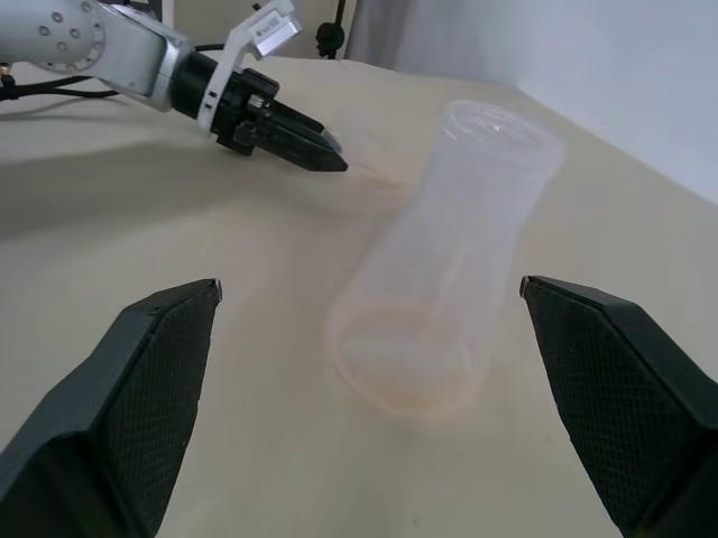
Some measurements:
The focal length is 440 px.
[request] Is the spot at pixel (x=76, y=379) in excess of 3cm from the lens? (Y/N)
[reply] Y
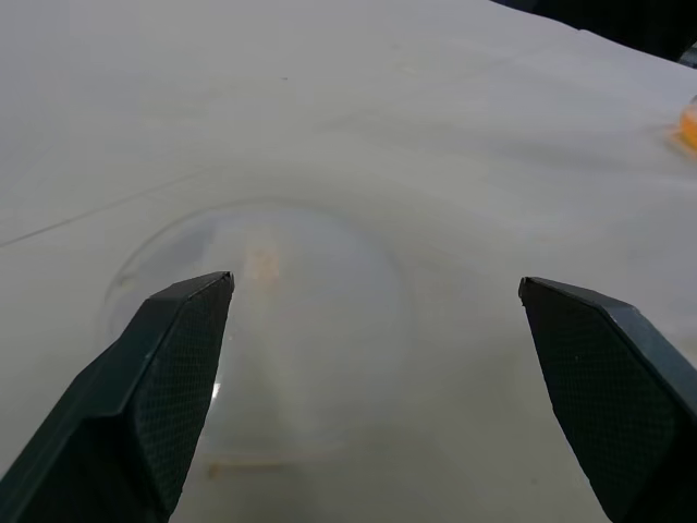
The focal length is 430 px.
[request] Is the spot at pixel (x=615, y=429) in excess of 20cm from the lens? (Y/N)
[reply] N
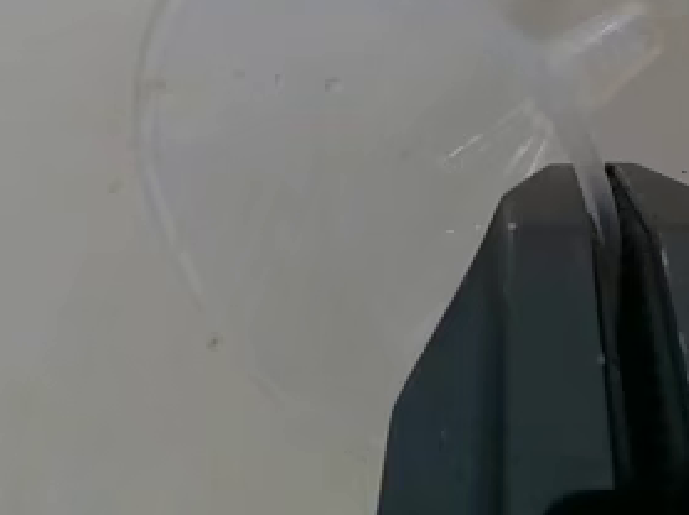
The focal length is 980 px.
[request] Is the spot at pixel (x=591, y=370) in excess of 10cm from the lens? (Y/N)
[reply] N
